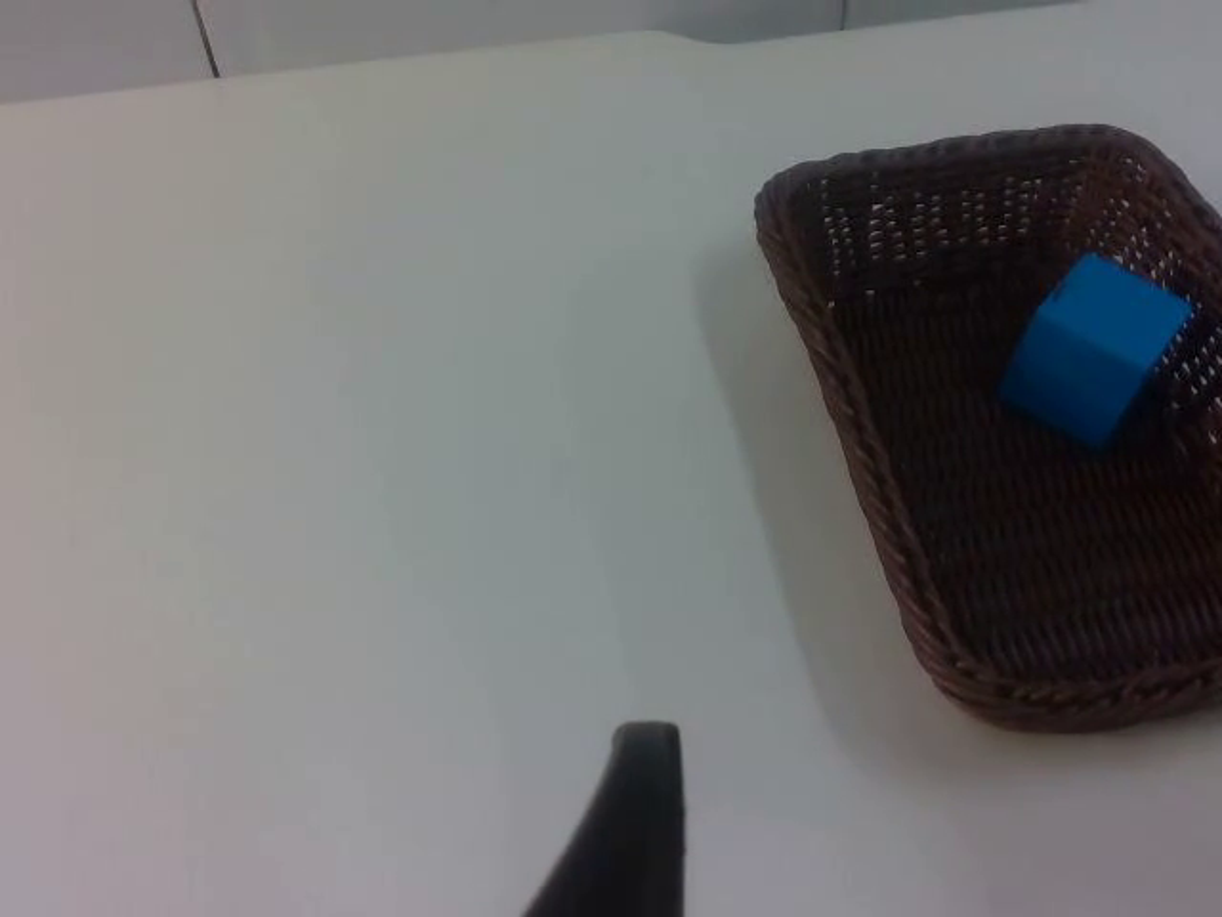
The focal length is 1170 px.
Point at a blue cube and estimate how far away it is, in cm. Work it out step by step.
Position in the image: (1093, 348)
Edge pixels: (1049, 424), (1135, 276)
Size in the image = sqrt((1135 - 1049)**2 + (424 - 276)**2) = 171 px
Real size ~ 6.9 cm
Depth = focal length * real size / size in the image = 1170 * 6.9 / 171 = 47.2 cm
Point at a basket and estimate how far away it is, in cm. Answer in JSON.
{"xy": [841, 383], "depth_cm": 45.5}
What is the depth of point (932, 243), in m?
0.564
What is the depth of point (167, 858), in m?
0.401
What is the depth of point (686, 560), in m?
0.479
